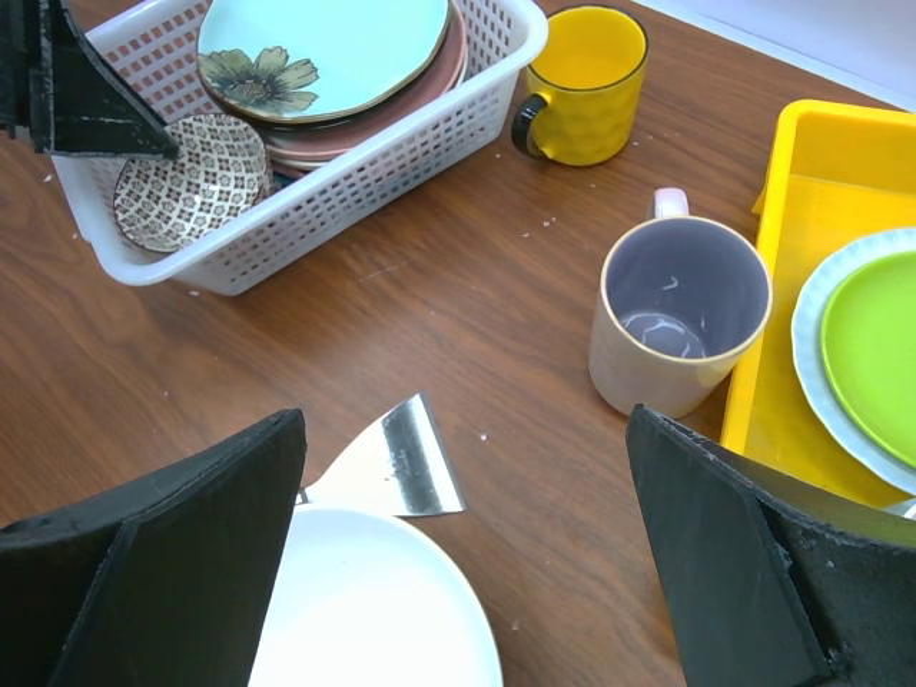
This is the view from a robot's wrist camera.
Question: Keeping the gripper fixed, which way in the image must the yellow tray near (840, 178) be moved to line up with it: left or right? Return JSON.
Answer: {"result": "left"}

Question: Looking at the picture, would you say the small patterned bowl near (169, 201) is left or right of the lime-green plate near (869, 314)? Return JSON.
Answer: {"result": "left"}

Question: To get to the lime-green plate near (869, 314), what vertical direction in the photo does the yellow tray near (840, 178) need to move in? Return JSON.
Answer: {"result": "down"}

